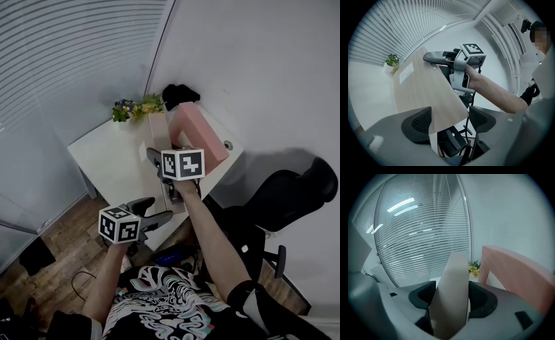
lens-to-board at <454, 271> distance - 0.100 m
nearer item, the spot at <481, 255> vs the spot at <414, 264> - The spot at <414, 264>
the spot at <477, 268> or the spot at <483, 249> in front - The spot at <483, 249>
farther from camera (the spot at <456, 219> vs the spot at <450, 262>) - The spot at <456, 219>
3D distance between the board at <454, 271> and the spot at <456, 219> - 0.491 m
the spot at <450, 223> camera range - 0.395 m
